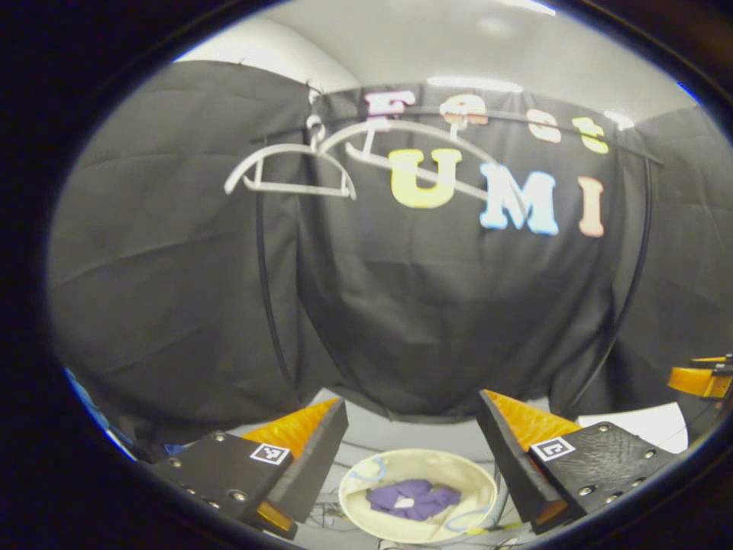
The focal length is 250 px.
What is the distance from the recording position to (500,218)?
3.139 ft

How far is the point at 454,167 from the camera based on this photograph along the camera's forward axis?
1002mm

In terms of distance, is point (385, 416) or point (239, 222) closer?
point (239, 222)

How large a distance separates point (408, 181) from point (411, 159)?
0.135 meters

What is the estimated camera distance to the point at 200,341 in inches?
35.28

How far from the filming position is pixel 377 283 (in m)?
1.201

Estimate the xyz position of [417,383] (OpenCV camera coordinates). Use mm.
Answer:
(259, 669, 1188)

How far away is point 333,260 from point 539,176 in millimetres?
1146

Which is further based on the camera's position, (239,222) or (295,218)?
(295,218)

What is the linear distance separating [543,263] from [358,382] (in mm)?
1300

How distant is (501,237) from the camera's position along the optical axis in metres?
0.970

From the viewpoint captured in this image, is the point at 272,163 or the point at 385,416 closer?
the point at 272,163

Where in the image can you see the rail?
(614, 143)

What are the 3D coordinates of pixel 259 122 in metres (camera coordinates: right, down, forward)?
(-0.592, -0.880, 0.936)

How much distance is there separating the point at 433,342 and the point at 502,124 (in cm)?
131.8

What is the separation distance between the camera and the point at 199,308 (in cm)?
89.5

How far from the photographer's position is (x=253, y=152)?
0.975 m

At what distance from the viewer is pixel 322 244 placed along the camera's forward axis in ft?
4.148
